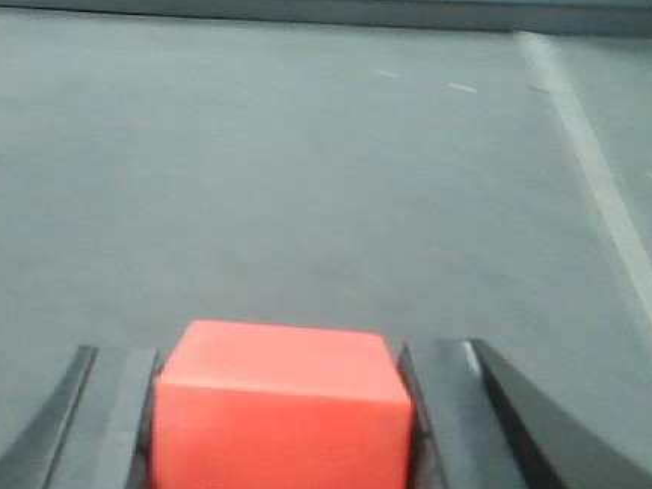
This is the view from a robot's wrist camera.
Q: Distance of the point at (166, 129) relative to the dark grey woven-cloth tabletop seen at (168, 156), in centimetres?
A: 6.0 centimetres
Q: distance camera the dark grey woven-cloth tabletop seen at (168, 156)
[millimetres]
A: 706 millimetres
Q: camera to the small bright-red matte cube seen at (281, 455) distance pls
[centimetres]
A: 9.5 centimetres
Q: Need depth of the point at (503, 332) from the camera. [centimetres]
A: 52.0 centimetres
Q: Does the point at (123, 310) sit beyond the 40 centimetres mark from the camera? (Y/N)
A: Y
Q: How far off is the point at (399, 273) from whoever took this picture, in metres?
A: 0.569 metres
